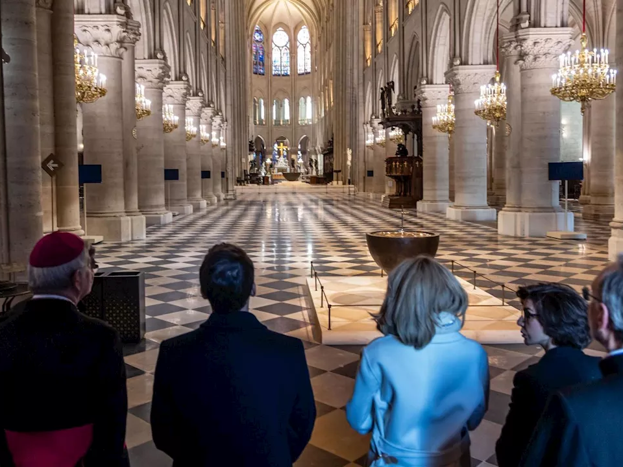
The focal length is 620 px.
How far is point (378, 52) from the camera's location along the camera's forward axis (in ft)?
117

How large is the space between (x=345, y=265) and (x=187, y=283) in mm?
2824

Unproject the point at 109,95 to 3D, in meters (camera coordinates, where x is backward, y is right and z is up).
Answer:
(-13.72, -4.56, 3.13)

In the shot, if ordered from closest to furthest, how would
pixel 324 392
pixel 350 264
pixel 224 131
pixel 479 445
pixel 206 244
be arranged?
pixel 479 445, pixel 324 392, pixel 350 264, pixel 206 244, pixel 224 131

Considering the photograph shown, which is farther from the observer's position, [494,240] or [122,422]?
[494,240]

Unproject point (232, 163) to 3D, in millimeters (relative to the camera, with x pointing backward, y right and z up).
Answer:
(-43987, -5648, 5034)

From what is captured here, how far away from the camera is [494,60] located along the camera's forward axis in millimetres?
19633

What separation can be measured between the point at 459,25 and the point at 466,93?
211cm

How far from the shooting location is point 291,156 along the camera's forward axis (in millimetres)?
76305

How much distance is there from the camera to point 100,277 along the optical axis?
571cm

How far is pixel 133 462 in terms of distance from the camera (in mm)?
3520

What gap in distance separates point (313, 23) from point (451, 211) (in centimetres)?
5919

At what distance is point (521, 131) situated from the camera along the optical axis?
15.2 m

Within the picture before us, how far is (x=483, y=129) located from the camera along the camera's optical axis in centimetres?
1992

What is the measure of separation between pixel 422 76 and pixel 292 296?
1731cm

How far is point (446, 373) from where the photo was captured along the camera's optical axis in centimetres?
228

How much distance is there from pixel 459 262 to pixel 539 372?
871cm

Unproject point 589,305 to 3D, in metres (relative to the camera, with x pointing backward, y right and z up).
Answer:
(-1.74, 0.76, -0.20)

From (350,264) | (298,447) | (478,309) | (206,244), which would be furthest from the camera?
(206,244)

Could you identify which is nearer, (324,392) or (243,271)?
(243,271)

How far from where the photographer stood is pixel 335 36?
171 ft

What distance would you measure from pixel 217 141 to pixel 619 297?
33.0m
